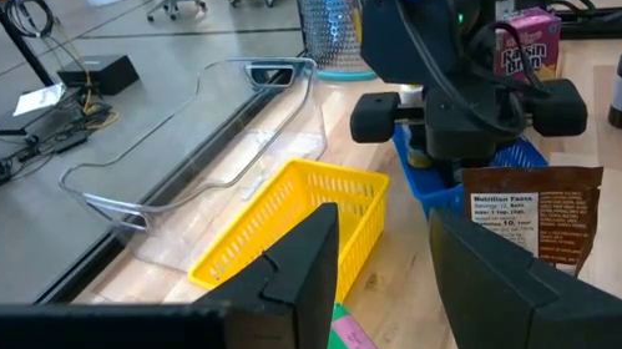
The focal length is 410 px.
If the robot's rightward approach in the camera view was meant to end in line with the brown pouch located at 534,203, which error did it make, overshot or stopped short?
stopped short
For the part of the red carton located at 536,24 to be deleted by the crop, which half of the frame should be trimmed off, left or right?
right
